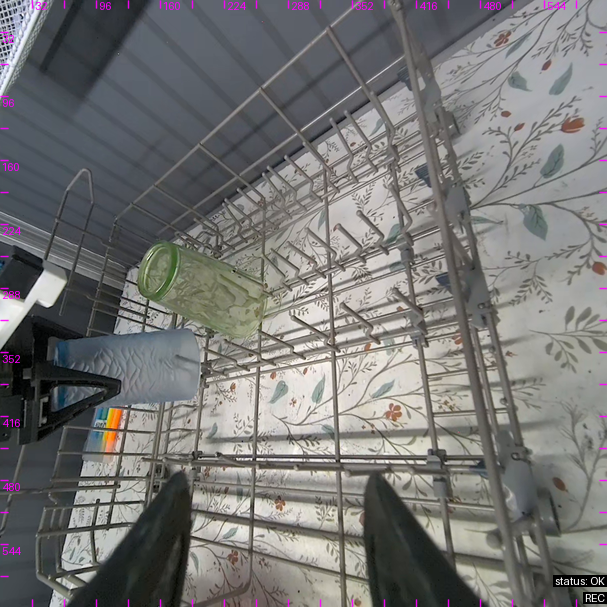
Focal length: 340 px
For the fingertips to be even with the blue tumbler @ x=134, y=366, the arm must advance 232 mm.
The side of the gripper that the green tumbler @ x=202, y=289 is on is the left.
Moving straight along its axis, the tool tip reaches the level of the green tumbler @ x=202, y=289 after 263 mm.
